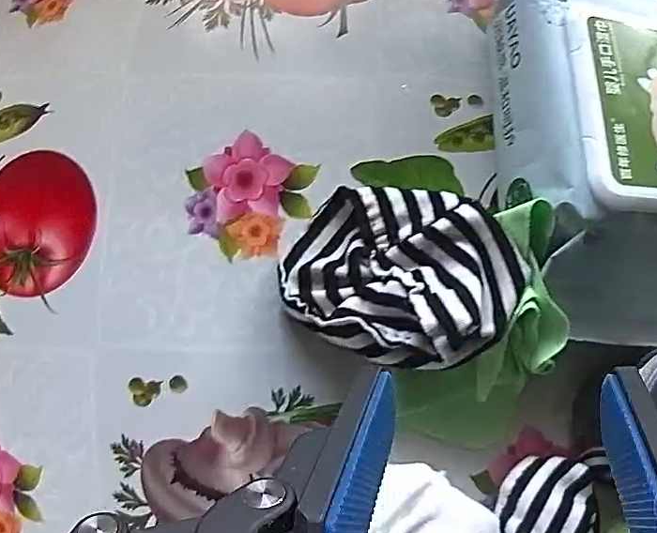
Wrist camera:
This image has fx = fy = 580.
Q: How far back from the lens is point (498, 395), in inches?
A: Roughly 9.2 in.
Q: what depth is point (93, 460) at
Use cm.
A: Roughly 22.4 cm.
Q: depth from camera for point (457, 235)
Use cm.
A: Roughly 21.7 cm.
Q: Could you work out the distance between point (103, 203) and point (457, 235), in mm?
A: Roughly 157 mm.
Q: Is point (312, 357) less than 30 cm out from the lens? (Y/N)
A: Y.
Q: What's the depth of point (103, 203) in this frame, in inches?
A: Roughly 9.8 in.
